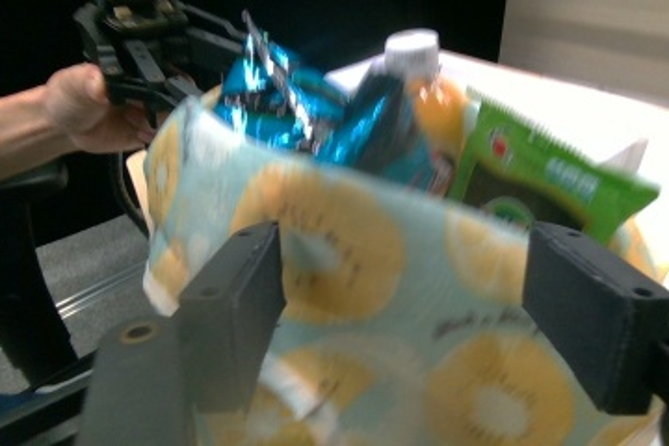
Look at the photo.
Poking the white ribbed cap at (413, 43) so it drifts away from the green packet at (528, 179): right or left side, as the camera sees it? right
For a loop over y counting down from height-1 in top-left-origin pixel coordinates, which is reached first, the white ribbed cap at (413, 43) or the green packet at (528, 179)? the green packet
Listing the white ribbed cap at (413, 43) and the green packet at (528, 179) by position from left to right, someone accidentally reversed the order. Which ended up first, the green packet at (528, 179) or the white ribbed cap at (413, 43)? the green packet
